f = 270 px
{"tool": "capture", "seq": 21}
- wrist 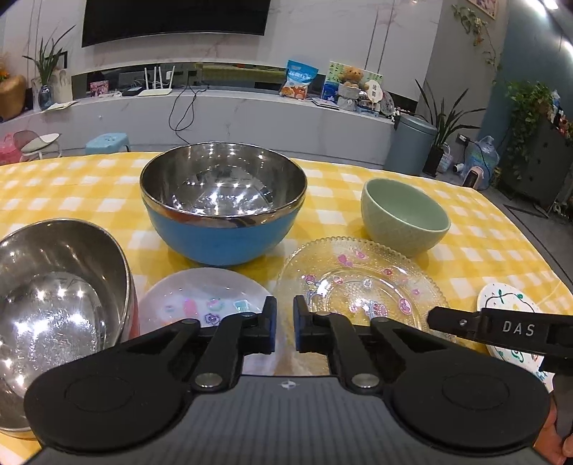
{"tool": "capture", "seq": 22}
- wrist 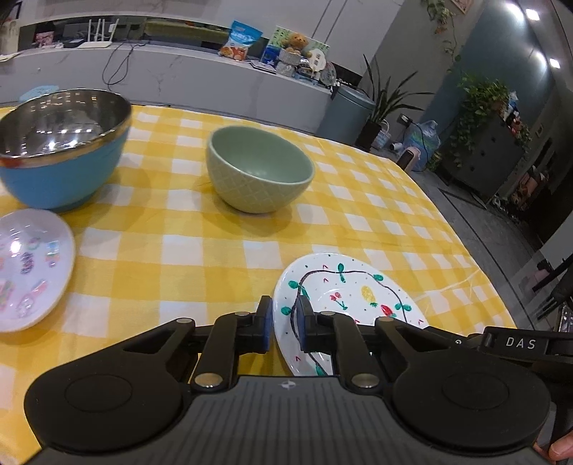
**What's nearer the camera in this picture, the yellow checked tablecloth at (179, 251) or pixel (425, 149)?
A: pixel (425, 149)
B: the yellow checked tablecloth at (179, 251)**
B

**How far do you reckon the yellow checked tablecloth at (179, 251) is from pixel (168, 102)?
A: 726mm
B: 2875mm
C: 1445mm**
C

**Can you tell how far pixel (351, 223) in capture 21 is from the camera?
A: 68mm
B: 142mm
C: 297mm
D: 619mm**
C

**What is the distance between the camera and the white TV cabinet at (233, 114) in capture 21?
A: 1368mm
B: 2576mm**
A

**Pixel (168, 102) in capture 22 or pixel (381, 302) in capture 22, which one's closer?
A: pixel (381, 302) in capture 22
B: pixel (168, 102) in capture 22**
A

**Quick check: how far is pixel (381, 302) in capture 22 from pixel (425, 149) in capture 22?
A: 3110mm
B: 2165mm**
B

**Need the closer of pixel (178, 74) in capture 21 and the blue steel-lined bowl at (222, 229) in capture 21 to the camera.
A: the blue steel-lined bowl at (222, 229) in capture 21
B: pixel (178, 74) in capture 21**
A

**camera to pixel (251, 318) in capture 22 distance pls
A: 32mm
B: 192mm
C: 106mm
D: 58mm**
C

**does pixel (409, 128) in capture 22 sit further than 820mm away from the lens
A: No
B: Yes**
B

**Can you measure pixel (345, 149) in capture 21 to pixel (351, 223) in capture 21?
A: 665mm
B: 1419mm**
B

